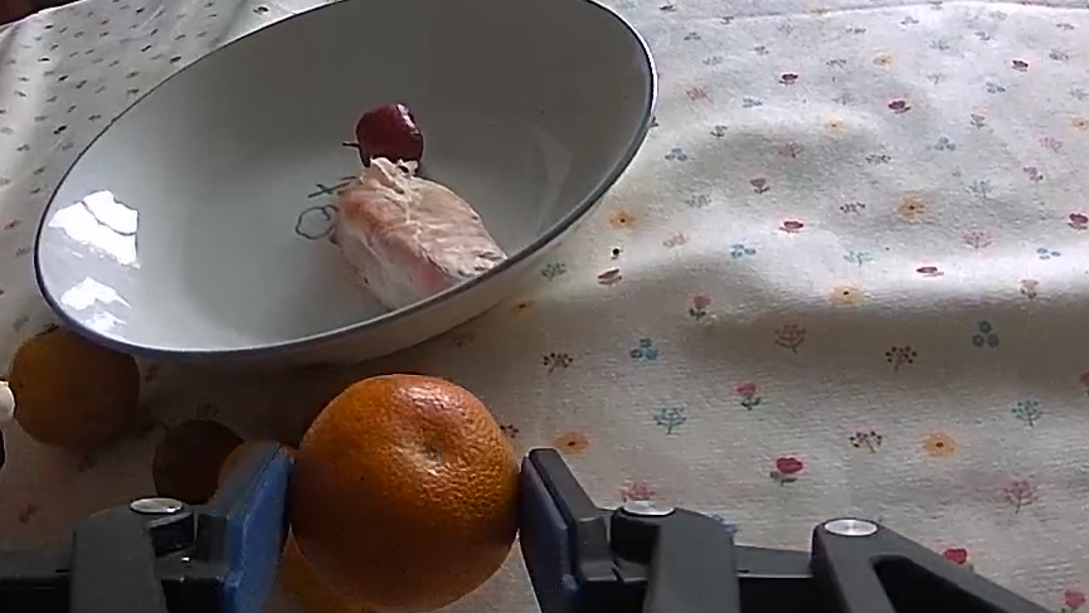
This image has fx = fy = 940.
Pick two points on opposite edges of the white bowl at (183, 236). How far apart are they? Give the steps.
Actual size ≈ 19.3 cm
Opposite edges: (40, 284), (654, 80)
Size in the image = √((654 - 40)² + (284 - 80)²) = 647 px
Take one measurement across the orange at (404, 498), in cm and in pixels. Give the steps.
Actual size ≈ 3.6 cm
Opposite edges: (404, 375), (404, 608)
Size in the image = 608 - 375 = 233 px
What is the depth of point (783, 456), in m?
0.197
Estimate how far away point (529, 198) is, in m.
0.288
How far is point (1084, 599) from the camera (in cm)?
14.2
